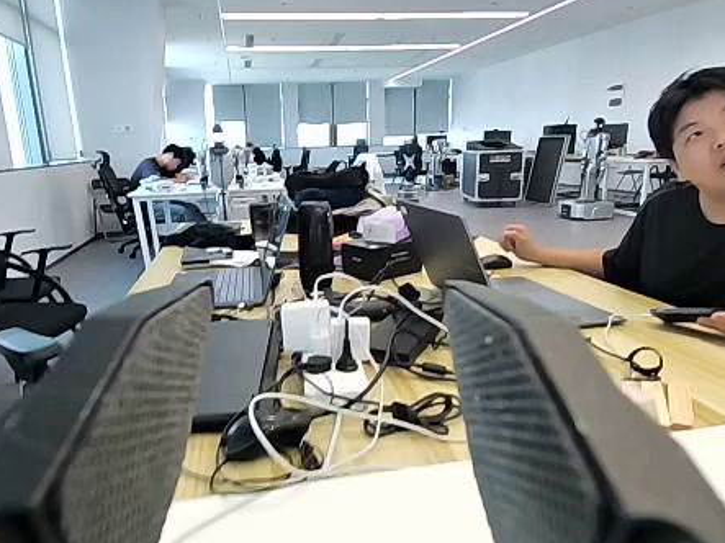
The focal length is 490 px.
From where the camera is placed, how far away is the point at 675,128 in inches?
37.54

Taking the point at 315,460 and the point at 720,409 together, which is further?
the point at 720,409

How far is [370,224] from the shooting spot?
1369 mm

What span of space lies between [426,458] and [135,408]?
544 mm

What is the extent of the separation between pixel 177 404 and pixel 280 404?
0.602 meters

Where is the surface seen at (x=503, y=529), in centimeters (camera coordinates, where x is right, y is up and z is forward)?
(2.1, -3.9, 7.7)

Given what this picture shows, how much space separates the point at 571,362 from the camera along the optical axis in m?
0.068

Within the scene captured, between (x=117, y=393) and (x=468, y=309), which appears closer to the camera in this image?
(x=117, y=393)

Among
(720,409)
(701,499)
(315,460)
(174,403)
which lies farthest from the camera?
(720,409)

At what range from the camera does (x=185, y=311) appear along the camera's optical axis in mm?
87

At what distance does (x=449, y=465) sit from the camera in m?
0.543

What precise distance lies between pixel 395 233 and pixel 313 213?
25.2 centimetres

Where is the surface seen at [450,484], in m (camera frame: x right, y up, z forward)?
(0.090, -0.219, 0.510)

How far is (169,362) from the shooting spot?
80mm

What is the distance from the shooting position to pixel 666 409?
2.165ft

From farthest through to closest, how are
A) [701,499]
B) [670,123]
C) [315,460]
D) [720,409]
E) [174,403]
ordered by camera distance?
[670,123]
[720,409]
[315,460]
[174,403]
[701,499]

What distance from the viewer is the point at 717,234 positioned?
3.285ft

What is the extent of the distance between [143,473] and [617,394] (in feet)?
0.216

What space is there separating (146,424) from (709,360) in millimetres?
943

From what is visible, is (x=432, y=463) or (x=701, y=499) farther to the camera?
(x=432, y=463)

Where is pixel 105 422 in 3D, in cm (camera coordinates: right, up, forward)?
(-3.2, -1.9, 6.0)

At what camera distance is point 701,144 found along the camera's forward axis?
0.922 meters

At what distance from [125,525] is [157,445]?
0.042 feet
